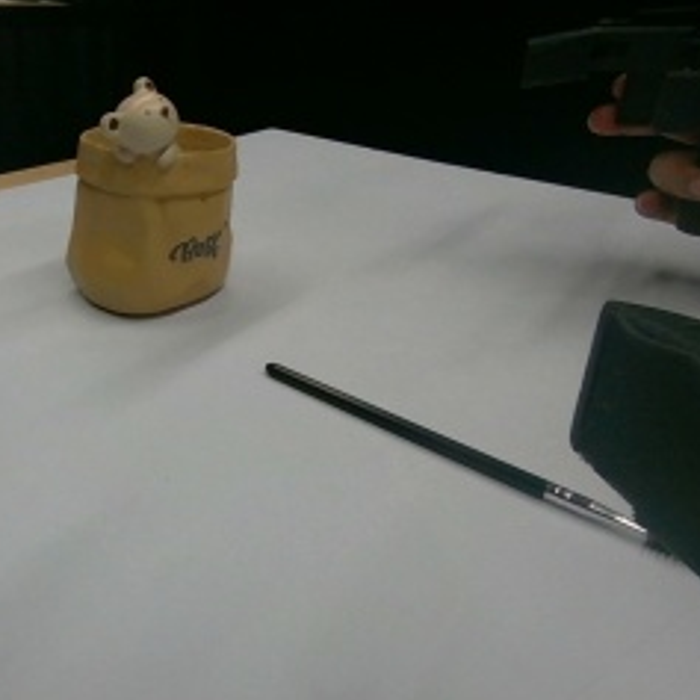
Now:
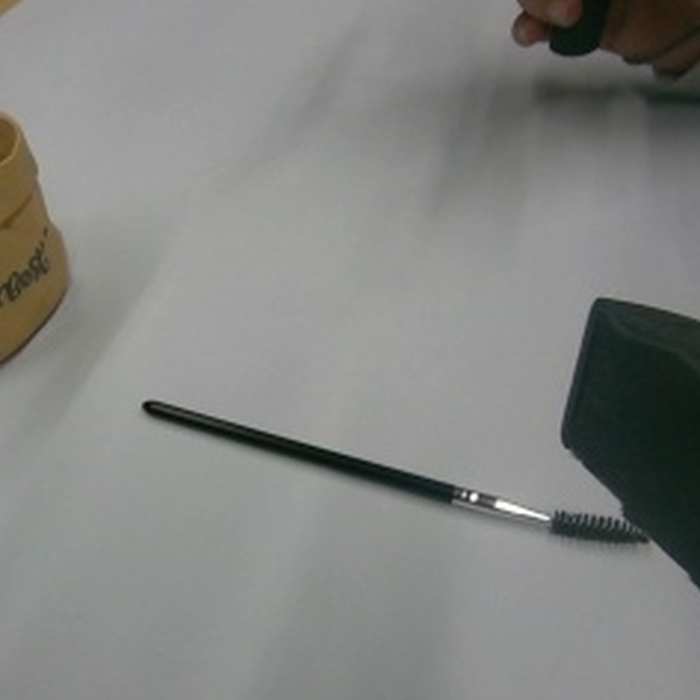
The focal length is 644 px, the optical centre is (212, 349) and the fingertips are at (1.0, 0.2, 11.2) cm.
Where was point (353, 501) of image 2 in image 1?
[444, 473]
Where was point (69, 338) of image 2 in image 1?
[211, 318]
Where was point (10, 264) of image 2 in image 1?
[193, 230]
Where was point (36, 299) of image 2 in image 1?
[199, 275]
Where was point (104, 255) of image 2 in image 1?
[257, 280]
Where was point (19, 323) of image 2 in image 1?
[178, 287]
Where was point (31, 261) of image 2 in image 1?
[208, 239]
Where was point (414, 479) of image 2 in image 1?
[509, 469]
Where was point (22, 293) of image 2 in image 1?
[192, 261]
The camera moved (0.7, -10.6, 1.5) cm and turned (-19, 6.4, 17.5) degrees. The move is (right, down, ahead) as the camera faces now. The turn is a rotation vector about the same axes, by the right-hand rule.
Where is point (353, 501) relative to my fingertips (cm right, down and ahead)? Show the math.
Same point in image 1: (444, 473)
Lens distortion: small
With the camera's turn undone = (444, 473) rotated by (19, -6.4, -17.5) degrees = (361, 197)
Parallax in y = 197 - 501 = -304 px
Pixels from centre = 197 - 349 = -152 px
Depth = (focal length · move down - pixels from centre · move ahead) / parallax = (644 · (-10.6) - (-152) · 1.5) / (-304) = (-6826.4 - (-228)) / (-304) = -6598.4 / (-304) = 21.7 cm
Right of the camera = (x - centre x) · depth / focal length = (353 - 212) · 21.7 / 644 = 4.8 cm
Down from the camera = (y - centre y) · depth / focal length = (501 - 349) · 21.7 / 644 = 5.1 cm
Offset = (right, down, depth) - fingertips = (4.8, 5.1, 21.7) - (1.0, 0.2, 11.2) = (3.8, 4.9, 10.5) cm
Between the fingers? no
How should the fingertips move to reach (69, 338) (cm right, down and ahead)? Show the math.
Same point in image 1: (211, 318)
Lens distortion: small
With the camera's turn undone = (211, 318) rotated by (19, -6.4, -17.5) degrees = (92, 108)
Parallax in y = 108 - 338 = -230 px
Pixels from centre = 108 - 349 = -241 px
Depth = (focal length · move down - pixels from centre · move ahead) / parallax = (644 · (-10.6) - (-241) · 1.5) / (-230) = (-6826.4 - (-361.5)) / (-230) = -6464.9 / (-230) = 28.1 cm
Right of the camera = (x - centre x) · depth / focal length = (69 - 212) · 28.1 / 644 = -6.2 cm
Down from the camera = (y - centre y) · depth / focal length = (338 - 349) · 28.1 / 644 = -0.5 cm
Offset = (right, down, depth) - fingertips = (-6.2, -0.5, 28.1) - (1.0, 0.2, 11.2) = (-7.2, -0.7, 16.9) cm
Between the fingers? no
